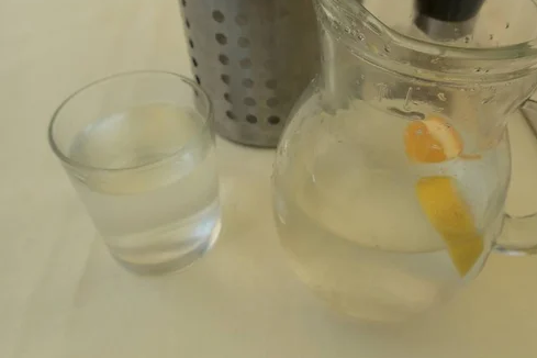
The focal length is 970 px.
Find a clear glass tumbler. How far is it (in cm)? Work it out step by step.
Position in the image: (143, 166)
Opposite edges: (110, 78), (182, 267)
Span in the image = sqrt((182 - 110)^2 + (267 - 78)^2) = 202 px
Actual span: about 10.4 cm
Distance from the camera = focal length * actual span / span in the image = 970 * 10.4 / 202 = 49.9 cm
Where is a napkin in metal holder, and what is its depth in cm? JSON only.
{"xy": [249, 42], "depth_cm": 52.2}
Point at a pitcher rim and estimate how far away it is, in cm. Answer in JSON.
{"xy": [446, 47], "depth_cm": 38.2}
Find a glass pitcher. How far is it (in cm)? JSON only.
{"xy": [424, 111], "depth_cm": 43.7}
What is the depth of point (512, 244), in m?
0.461
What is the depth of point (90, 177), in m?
0.461
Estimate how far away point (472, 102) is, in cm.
42.4
